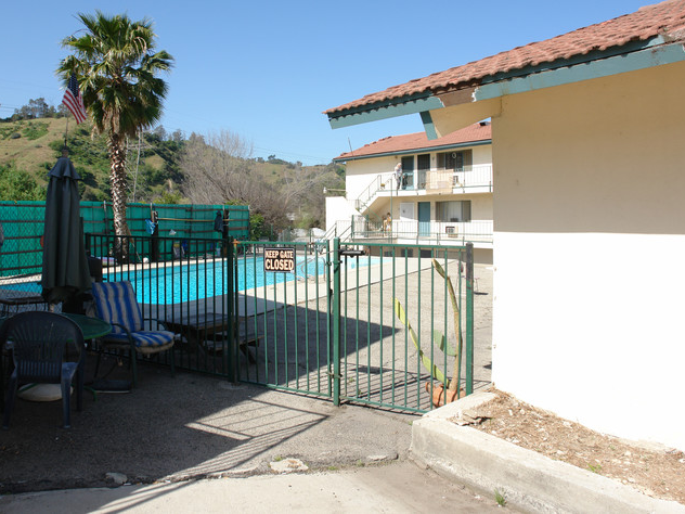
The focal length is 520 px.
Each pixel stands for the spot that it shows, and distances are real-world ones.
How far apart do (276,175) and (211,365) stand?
7462 centimetres

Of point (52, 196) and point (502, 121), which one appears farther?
point (52, 196)

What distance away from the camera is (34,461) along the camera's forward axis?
3.99m

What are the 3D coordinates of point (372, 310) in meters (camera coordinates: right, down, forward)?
(0.67, 1.21, 11.69)

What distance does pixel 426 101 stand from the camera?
171 inches

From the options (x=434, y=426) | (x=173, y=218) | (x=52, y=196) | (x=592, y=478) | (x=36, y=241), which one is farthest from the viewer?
(x=173, y=218)

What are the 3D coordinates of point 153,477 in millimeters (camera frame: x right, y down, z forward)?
(-1399, 1630, 3834)

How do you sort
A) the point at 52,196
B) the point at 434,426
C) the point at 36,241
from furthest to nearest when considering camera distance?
the point at 36,241 → the point at 52,196 → the point at 434,426

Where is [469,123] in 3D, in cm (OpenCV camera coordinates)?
(127, -134, 520)

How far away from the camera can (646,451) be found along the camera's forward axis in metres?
3.78

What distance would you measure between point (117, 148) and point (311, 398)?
17413 mm

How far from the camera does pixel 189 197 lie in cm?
4148

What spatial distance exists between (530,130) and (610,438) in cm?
257

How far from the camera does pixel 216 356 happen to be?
23.0 feet

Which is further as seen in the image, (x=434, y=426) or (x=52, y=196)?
(x=52, y=196)

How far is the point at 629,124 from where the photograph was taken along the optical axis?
12.9ft

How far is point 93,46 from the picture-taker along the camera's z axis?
18275 mm

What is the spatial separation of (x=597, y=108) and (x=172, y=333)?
5201mm

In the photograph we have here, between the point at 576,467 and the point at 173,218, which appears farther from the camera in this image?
the point at 173,218

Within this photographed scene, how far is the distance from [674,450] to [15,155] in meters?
61.2

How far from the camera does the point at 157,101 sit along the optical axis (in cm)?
1972

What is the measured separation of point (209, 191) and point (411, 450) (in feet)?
125

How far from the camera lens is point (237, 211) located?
30287 millimetres
